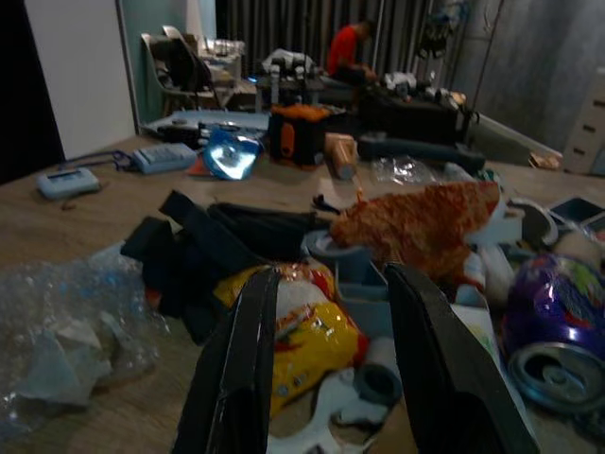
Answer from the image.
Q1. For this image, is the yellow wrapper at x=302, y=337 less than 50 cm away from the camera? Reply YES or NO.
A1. YES

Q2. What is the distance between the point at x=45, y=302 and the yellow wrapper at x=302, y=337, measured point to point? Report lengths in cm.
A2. 17.5 cm

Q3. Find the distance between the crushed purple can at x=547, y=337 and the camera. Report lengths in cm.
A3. 23.1 cm

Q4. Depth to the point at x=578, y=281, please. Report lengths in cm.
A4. 26.9 cm

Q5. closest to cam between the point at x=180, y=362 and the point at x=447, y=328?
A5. The point at x=447, y=328

